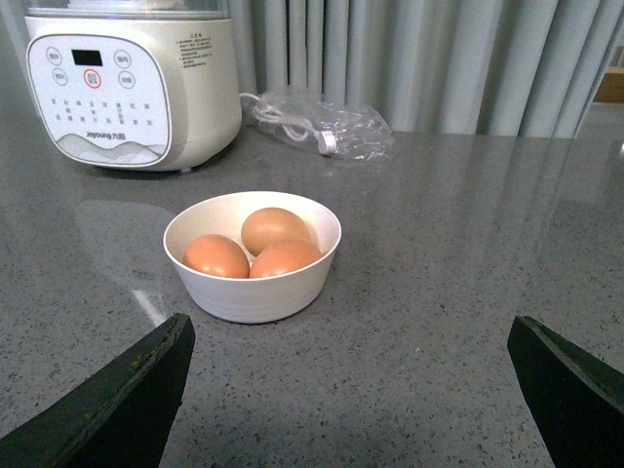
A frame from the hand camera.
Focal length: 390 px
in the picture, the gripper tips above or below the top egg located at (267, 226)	below
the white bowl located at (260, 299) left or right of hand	left
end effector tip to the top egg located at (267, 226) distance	19 cm
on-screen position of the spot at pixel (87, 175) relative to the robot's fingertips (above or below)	above
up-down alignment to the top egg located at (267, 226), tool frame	6 cm down
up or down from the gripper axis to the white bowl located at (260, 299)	down
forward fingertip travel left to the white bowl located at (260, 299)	10 cm
